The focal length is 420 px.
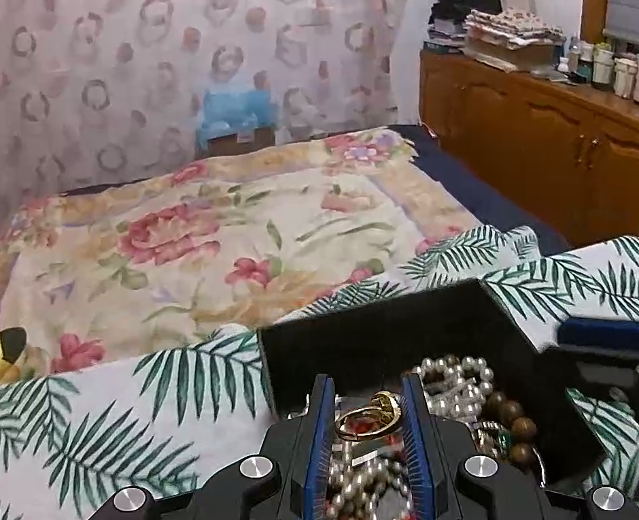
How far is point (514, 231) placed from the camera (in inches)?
32.07

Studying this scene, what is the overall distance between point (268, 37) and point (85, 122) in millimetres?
932

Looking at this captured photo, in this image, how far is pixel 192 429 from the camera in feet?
0.737

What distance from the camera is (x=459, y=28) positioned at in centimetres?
171.3

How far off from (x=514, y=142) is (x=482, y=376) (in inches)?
62.60

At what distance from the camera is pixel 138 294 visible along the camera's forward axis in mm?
790

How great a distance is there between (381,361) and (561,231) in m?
1.471

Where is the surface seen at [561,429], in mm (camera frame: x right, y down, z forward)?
(112, 79, 160)

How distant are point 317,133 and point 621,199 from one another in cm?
143.7

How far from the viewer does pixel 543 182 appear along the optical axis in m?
1.425

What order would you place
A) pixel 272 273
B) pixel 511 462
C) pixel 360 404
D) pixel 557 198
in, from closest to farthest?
pixel 511 462 → pixel 360 404 → pixel 272 273 → pixel 557 198

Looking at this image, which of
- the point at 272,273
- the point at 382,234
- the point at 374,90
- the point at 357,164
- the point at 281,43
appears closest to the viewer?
the point at 272,273

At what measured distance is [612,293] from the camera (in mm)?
286

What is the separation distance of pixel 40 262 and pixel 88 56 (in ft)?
3.733

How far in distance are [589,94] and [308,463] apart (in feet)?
5.189

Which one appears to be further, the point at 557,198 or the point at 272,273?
the point at 557,198

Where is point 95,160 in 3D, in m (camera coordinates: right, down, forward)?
(-1.081, -0.478, 1.765)

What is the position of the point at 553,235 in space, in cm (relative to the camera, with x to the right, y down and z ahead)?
(53.3, -6.3, 85.3)

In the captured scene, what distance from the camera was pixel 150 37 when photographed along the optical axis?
5.174 ft

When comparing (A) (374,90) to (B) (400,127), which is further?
(A) (374,90)

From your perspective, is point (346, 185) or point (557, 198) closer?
point (346, 185)

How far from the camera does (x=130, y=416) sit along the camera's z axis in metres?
0.232

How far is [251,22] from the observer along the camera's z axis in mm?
1698
